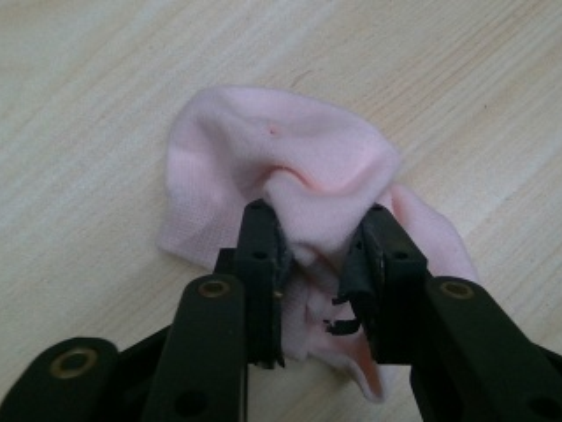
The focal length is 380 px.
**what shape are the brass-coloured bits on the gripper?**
round, like little rings

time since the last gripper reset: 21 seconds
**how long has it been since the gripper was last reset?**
it's been 21 seconds since the last reset.

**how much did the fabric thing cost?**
can't tell from a photo

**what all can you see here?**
a crumpled piece of pink fabric, a black two-fingered gripper and a pale wood-grain surface.

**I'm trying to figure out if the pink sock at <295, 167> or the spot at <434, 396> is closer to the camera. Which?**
The spot at <434, 396>.

